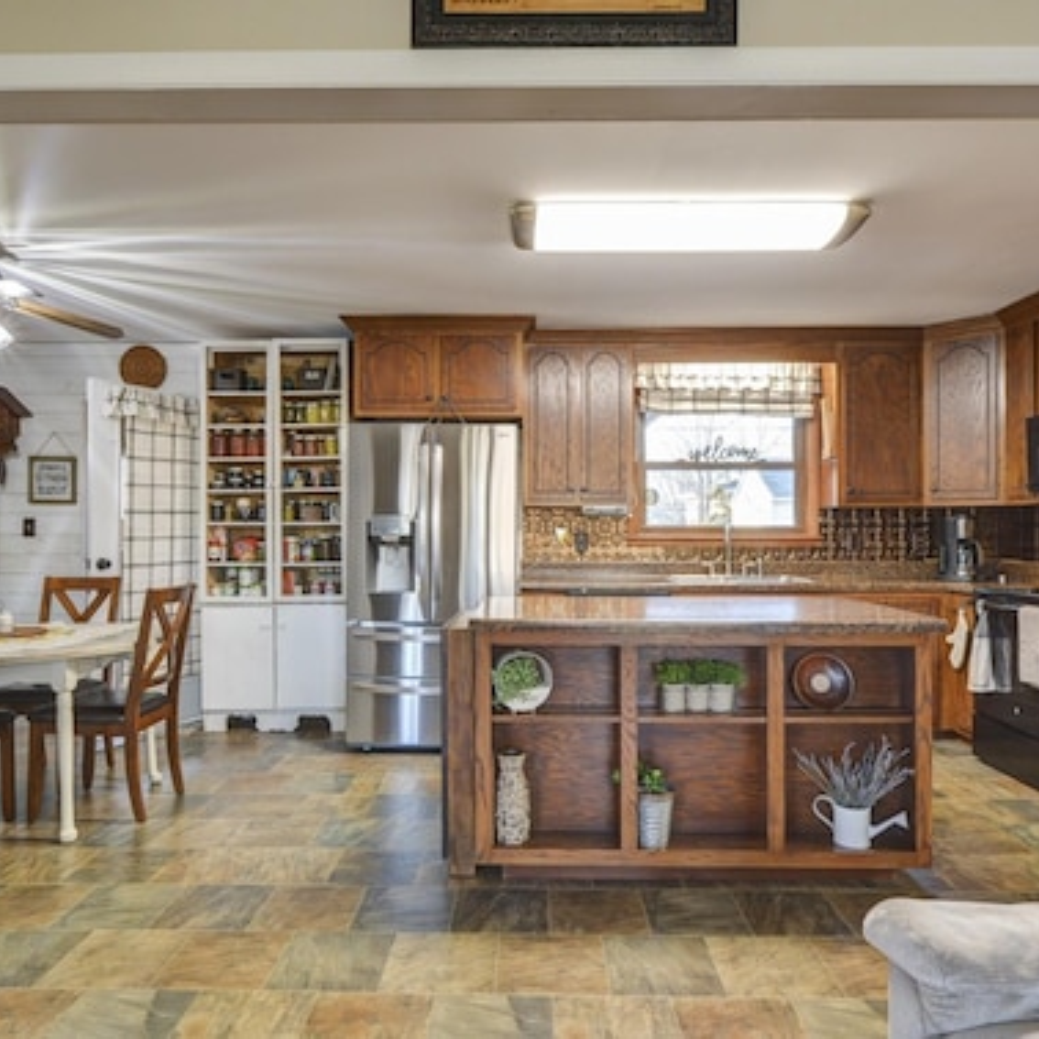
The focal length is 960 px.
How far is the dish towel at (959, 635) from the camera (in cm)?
514.8
